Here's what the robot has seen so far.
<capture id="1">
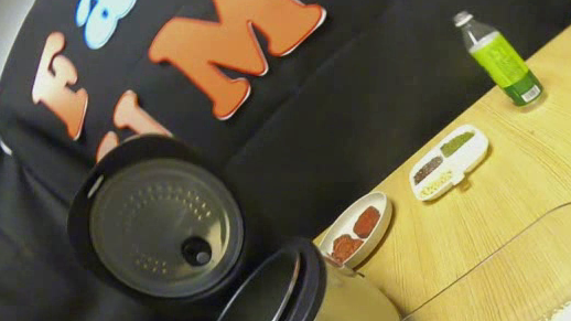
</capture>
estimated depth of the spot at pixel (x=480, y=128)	594 millimetres
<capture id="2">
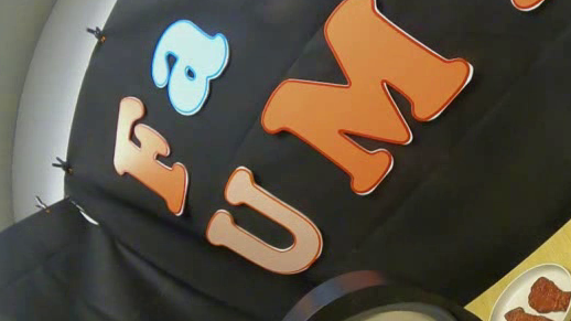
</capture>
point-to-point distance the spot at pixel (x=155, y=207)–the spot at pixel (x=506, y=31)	1030 millimetres
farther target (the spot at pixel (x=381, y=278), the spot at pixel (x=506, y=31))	The spot at pixel (x=506, y=31)
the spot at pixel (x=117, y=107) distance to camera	961 millimetres
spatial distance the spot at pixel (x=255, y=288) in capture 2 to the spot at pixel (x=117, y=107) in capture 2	726 millimetres
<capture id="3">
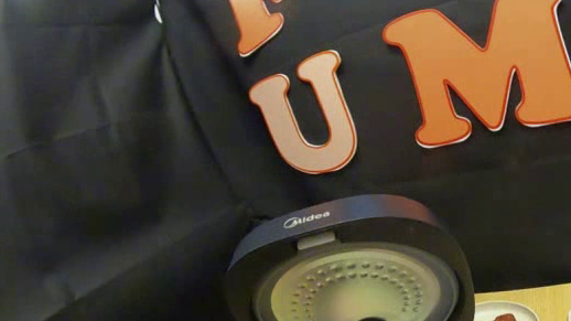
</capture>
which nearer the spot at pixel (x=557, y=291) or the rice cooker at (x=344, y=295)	The rice cooker at (x=344, y=295)
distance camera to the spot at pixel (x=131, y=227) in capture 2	1091 millimetres
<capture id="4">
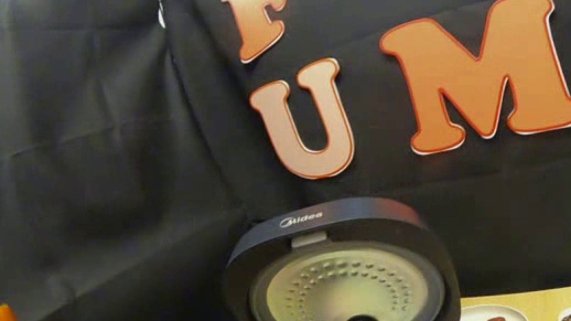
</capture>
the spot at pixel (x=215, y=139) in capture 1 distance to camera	903 millimetres
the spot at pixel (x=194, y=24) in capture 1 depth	785 millimetres
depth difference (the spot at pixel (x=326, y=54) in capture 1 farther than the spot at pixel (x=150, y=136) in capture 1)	356 millimetres
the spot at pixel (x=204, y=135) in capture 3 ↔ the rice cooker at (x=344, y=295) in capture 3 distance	866 millimetres
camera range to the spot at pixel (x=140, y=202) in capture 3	870 millimetres
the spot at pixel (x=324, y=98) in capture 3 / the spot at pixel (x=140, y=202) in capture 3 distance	555 millimetres
